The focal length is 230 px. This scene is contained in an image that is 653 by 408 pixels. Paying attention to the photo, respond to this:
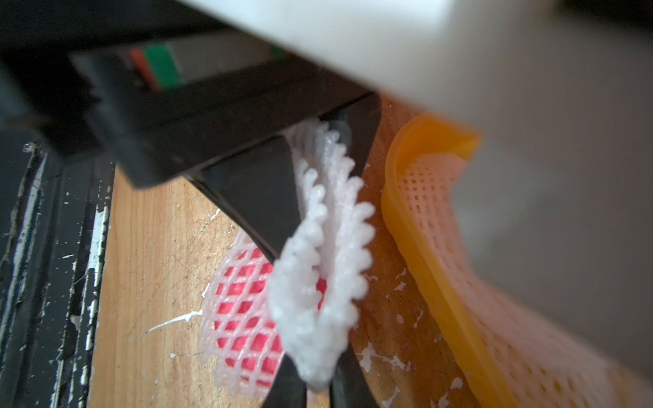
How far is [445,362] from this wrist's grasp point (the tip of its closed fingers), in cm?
12.7

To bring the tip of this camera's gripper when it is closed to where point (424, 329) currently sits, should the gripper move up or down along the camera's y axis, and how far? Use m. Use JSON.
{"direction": "down", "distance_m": 0.041}

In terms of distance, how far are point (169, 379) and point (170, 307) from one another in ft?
0.15

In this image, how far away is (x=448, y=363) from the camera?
0.537ft

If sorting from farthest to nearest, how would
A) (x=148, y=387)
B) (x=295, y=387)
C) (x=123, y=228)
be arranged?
(x=123, y=228), (x=148, y=387), (x=295, y=387)

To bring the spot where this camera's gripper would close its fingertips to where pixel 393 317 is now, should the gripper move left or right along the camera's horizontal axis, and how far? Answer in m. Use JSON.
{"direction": "right", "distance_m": 0.055}

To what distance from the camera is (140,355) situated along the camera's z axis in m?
0.17

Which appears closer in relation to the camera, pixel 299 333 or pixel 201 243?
pixel 299 333

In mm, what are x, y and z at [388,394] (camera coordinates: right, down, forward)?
(48, 126, 157)

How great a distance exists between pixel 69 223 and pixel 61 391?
4.74 inches

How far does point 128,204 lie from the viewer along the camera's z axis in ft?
0.67

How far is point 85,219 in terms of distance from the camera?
203mm

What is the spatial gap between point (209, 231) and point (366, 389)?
0.574 feet

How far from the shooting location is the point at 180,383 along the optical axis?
0.16 meters

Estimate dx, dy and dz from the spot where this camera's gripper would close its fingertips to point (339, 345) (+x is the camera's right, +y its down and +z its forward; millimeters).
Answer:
(6, -6, -21)

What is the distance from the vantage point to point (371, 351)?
0.17 m

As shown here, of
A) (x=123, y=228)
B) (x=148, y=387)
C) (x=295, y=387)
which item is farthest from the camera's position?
(x=123, y=228)

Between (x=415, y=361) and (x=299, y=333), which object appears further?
(x=415, y=361)

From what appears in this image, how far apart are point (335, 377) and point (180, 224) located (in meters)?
0.18

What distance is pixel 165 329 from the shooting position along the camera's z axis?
172 mm

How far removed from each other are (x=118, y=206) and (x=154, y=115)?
0.21 m

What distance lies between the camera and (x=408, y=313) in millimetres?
174

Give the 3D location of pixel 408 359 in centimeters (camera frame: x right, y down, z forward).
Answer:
(6.4, 10.8, 16.4)

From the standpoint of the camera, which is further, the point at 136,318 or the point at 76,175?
the point at 76,175

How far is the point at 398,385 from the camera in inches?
6.27

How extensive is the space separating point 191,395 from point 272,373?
144 millimetres

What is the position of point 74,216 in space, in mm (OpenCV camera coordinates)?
(-218, 15, 204)
